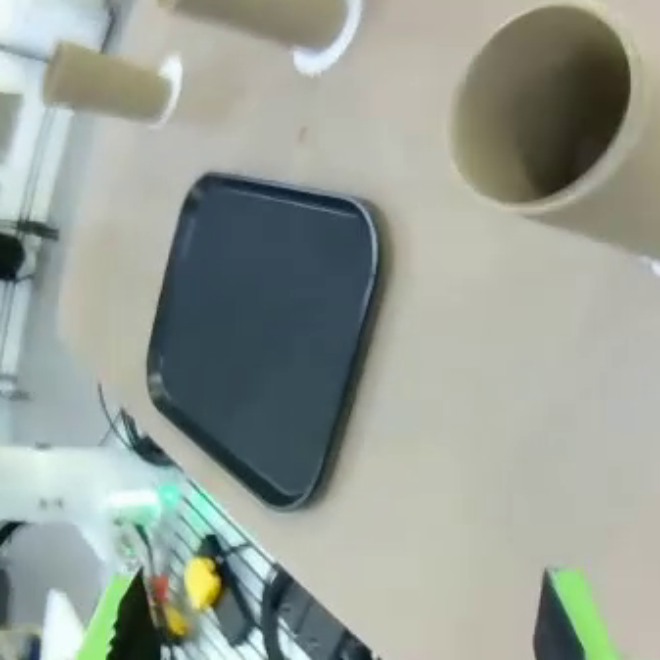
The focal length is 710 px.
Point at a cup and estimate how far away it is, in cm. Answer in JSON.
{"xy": [574, 134], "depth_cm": 30.2}
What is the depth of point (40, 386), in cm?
386.9
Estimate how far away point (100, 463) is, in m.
1.032
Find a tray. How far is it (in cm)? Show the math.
Position in the image: (271, 275)
Opposite edges: (227, 471), (294, 186)
Apparent size = √((294 - 227)² + (471 - 186)²) = 293 px
Actual size ≈ 26.4 cm
Distance = focal length × actual size / apparent size = 710 × 26.4 / 293 = 64.0 cm
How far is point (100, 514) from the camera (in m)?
1.016
